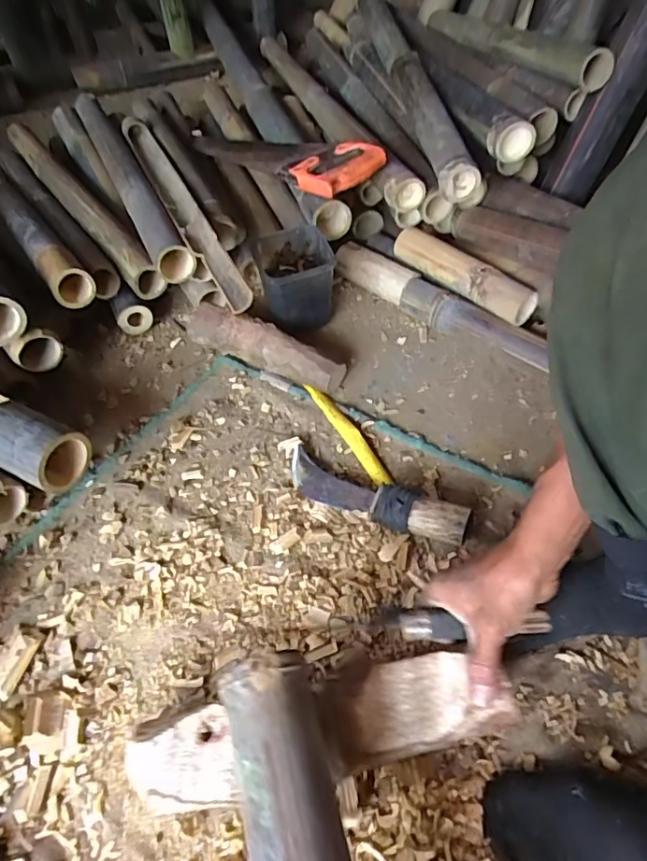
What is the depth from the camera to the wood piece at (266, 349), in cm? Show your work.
Edge pixels: (187, 315), (343, 378)
Physical span across the view ≈ 25.6 cm
Span in the image = √((343 − 187)² + (378 − 315)²) = 168 px
Focal length ≈ 530 px
Depth = focal length × physical span ÷ span in the image = 530 × 25.6 ÷ 168 = 80.8 cm
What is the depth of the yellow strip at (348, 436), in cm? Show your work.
Edge pixels: (318, 390), (387, 484)
Physical span across the view ≈ 16.1 cm
Span in the image = √((387 − 318)² + (484 − 390)²) = 117 px
Depth = focal length × physical span ÷ span in the image = 530 × 16.1 ÷ 117 = 72.9 cm
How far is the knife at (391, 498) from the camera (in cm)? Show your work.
Edge pixels: (291, 466), (465, 533)
Physical span across the view ≈ 23.0 cm
Span in the image = √((465 − 291)² + (533 − 466)²) = 186 px
Depth = focal length × physical span ÷ span in the image = 530 × 23.0 ÷ 186 = 65.5 cm
